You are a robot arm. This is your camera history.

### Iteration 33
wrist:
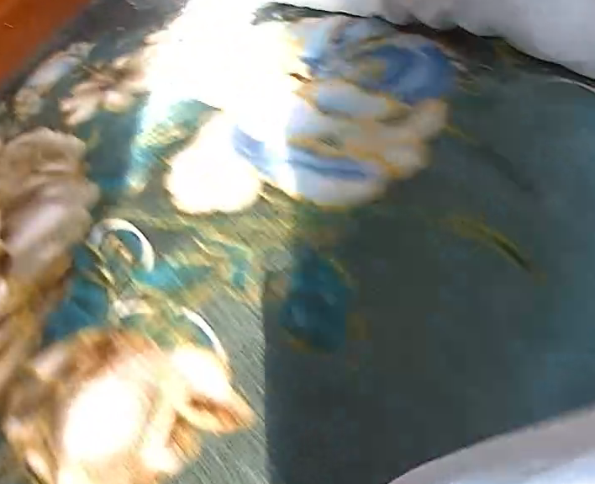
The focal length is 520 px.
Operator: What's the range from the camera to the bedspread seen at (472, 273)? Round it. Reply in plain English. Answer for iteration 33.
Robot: Roughly 0.22m from the viewpoint.
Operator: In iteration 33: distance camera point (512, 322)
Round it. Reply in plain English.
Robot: The depth is 0.20m.

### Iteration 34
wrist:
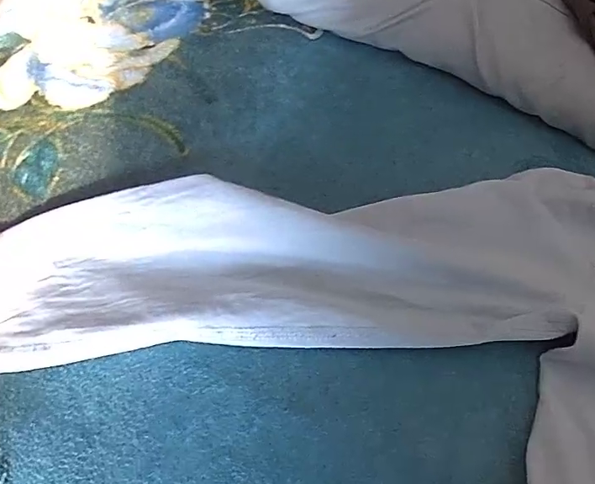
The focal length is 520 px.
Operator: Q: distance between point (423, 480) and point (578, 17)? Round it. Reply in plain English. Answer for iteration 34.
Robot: It comes to 0.42m.
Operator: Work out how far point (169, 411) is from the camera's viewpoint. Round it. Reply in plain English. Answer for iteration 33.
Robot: Approximately 0.21m.

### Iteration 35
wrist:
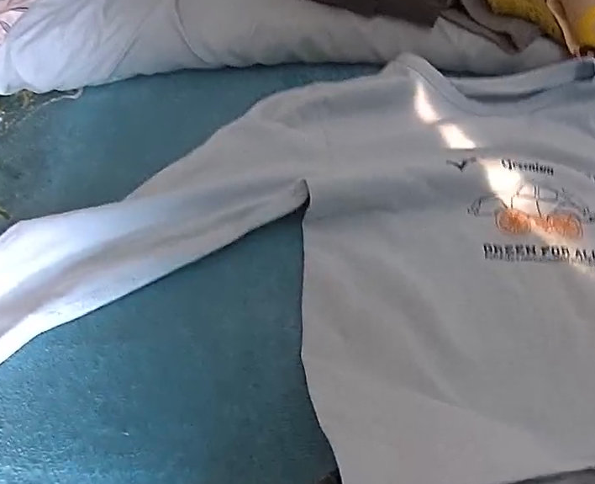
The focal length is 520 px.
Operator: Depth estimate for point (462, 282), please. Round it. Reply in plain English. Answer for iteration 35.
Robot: Roughly 0.32m from the viewpoint.
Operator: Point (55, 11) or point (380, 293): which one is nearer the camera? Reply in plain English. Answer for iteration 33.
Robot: I'd say point (380, 293).

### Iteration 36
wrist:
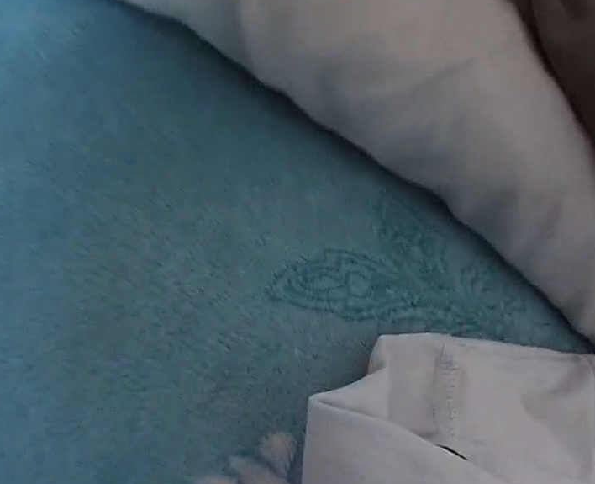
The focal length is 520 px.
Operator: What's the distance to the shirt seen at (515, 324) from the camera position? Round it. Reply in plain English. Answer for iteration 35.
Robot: Its depth is about 0.29m.
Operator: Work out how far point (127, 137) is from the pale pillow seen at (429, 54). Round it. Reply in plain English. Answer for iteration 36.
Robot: About 0.10m.
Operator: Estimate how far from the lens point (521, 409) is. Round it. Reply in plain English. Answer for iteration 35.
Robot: About 0.26m from the camera.
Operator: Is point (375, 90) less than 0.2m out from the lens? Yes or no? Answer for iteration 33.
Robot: no
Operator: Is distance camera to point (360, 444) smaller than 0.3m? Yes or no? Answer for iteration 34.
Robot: yes
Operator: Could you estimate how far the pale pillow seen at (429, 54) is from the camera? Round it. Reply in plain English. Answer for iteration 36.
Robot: Roughly 0.16m from the viewpoint.
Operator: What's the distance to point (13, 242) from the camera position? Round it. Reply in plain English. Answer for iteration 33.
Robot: 0.30m, roughly.
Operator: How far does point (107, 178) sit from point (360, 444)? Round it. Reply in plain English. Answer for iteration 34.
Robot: Estimated: 0.22m.
